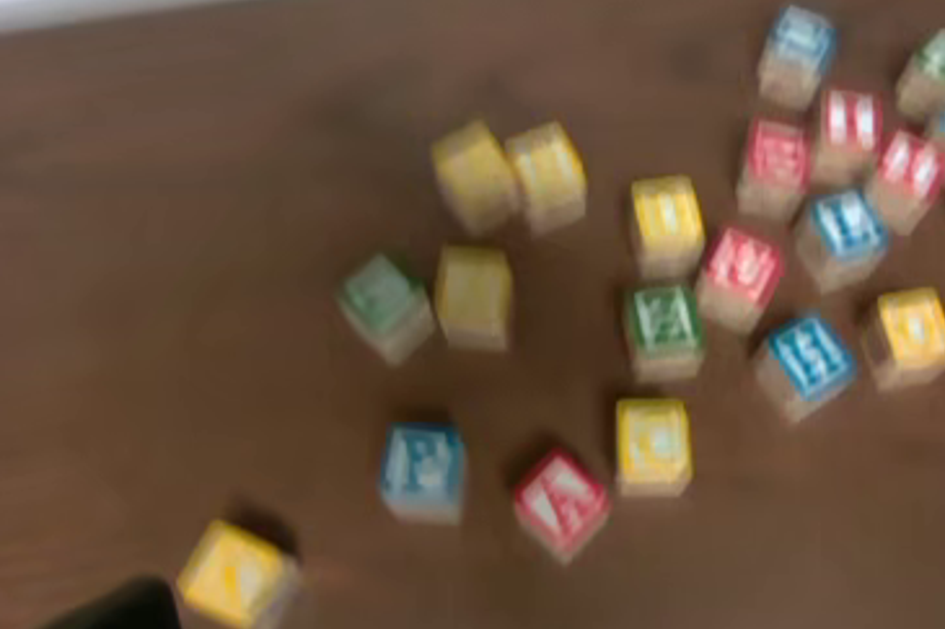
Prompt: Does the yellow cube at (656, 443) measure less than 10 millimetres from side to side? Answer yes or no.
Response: No.

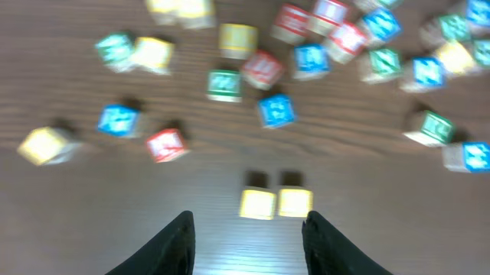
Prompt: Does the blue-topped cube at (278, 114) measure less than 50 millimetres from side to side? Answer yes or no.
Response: Yes.

